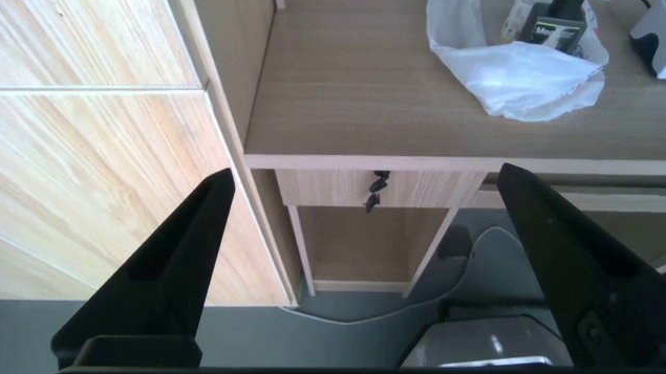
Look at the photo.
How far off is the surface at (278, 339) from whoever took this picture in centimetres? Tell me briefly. It's about 95 cm away.
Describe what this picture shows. Two black gripper fingers frame a wooden desk with a white plastic bag and a dark bottle on top, a small drawer with keys hanging from it above an open compartment, light wood-grain panels on the left, and a cable and a grey object on the floor below.
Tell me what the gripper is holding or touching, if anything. The gripper is open and isn't holding anything.
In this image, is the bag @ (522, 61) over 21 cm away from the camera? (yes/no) yes
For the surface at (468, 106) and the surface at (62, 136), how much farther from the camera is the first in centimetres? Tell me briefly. 9 cm farther.
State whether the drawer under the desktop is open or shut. The drawer is shut.
